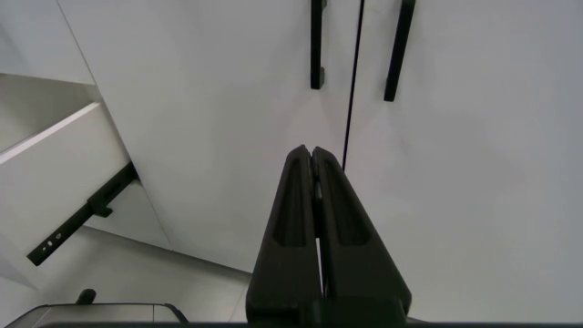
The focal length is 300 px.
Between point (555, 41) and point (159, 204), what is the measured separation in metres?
0.64

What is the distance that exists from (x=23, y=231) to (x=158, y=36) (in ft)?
1.07

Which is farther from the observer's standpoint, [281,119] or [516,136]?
[281,119]

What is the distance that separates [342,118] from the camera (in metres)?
0.36

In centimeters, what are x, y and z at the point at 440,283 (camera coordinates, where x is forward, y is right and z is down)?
(48.0, 23.9, 18.9)

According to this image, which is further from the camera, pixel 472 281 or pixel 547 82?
pixel 472 281

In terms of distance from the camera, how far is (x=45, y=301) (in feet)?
2.48

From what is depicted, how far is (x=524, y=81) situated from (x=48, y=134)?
58.5cm

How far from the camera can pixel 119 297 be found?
2.454 ft

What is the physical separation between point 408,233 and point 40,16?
0.60 metres

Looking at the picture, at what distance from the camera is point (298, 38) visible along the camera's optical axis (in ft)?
1.04

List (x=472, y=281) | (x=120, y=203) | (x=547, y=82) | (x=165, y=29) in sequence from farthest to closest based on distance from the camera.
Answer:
(x=120, y=203) → (x=472, y=281) → (x=165, y=29) → (x=547, y=82)

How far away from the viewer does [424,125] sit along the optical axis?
0.33 meters

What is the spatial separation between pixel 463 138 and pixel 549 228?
0.16 m

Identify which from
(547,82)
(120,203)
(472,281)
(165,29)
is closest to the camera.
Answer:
(547,82)

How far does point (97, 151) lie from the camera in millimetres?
505

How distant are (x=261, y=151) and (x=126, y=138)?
261 millimetres

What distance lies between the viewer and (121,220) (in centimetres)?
71.3

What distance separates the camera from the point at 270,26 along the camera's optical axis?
319 millimetres

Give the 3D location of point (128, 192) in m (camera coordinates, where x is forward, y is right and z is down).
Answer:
(0.625, -0.341, 0.056)

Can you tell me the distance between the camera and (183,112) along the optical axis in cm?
43.7

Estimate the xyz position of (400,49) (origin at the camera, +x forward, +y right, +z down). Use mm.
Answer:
(268, 98, -105)

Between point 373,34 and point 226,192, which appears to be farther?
point 226,192
